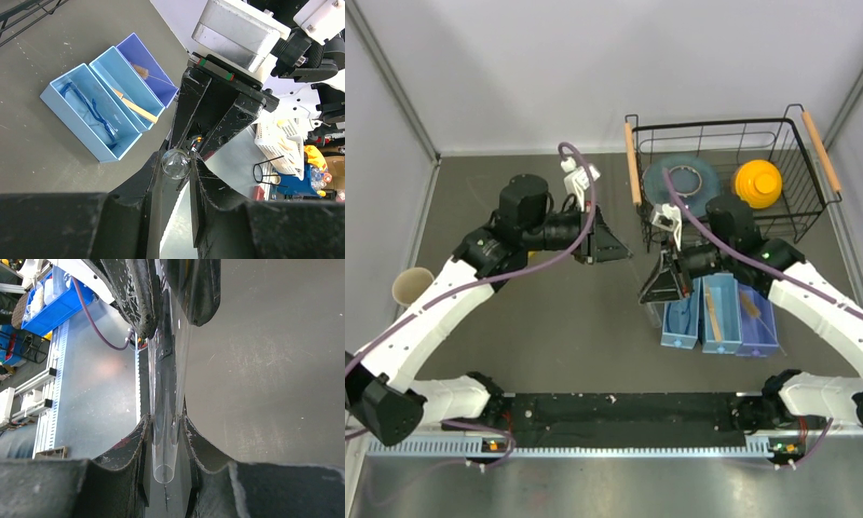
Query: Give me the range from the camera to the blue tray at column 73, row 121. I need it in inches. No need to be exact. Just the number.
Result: 14
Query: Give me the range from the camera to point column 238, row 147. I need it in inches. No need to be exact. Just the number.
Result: 32
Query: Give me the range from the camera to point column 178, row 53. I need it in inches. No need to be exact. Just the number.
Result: 26
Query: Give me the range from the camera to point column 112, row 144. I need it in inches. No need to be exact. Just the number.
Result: 18
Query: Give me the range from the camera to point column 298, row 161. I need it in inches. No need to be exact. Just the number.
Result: 40
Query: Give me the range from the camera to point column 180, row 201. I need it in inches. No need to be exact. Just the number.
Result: 22
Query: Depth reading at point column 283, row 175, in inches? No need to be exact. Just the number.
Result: 40
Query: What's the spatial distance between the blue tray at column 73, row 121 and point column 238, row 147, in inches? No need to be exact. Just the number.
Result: 24
